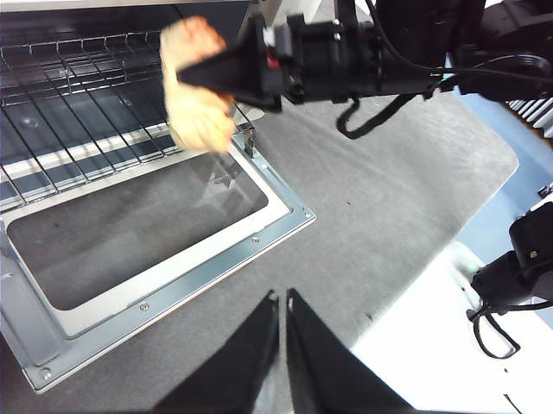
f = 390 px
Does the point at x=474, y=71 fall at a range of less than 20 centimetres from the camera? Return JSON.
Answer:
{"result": false}
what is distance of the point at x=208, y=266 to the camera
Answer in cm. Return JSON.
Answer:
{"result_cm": 34.7}
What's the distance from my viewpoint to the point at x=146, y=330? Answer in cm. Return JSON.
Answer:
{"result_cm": 33.6}
